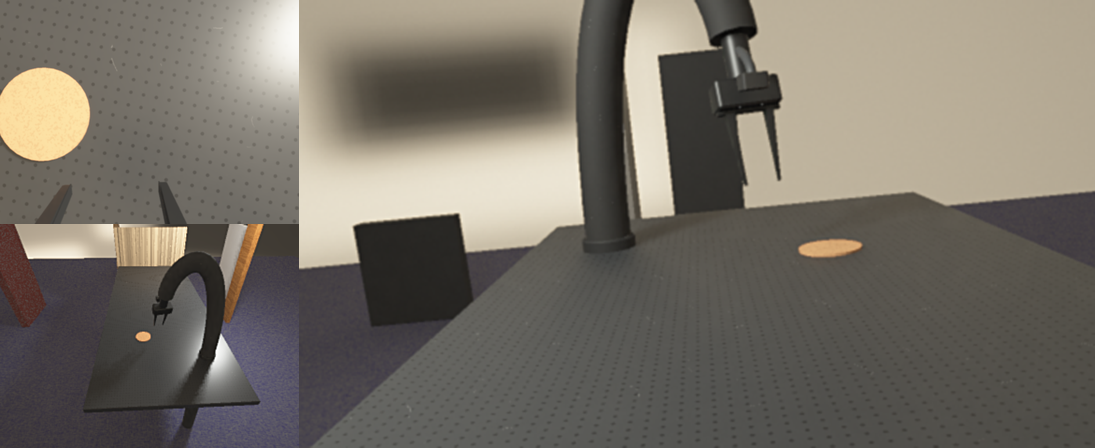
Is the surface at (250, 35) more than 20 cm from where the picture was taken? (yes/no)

yes

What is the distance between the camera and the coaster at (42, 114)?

22.5 cm

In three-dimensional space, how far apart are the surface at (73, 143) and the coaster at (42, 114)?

4.1 cm

